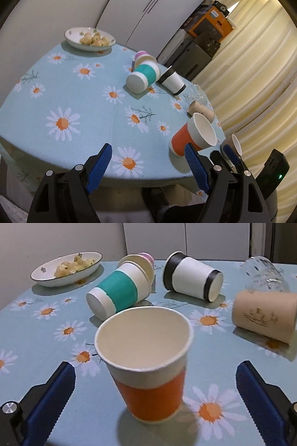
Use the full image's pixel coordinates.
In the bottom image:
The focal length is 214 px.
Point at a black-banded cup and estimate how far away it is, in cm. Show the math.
Location: (193, 280)
Edge pixels: (164, 268), (222, 285)
Size in pixels = √((222 − 164)² + (285 − 268)²) = 60 px
Physical size ≈ 10.5 cm
Distance = focal length × physical size ÷ size in pixels = 214 × 10.5 ÷ 60 = 37.5 cm
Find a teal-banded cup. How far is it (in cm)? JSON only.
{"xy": [119, 292], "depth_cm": 32.6}
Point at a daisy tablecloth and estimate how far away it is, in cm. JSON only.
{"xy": [226, 347], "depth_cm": 26.0}
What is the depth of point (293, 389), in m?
0.183
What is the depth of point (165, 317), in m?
0.178
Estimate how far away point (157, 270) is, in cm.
51.5
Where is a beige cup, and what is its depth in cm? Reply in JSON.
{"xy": [266, 314], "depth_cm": 23.5}
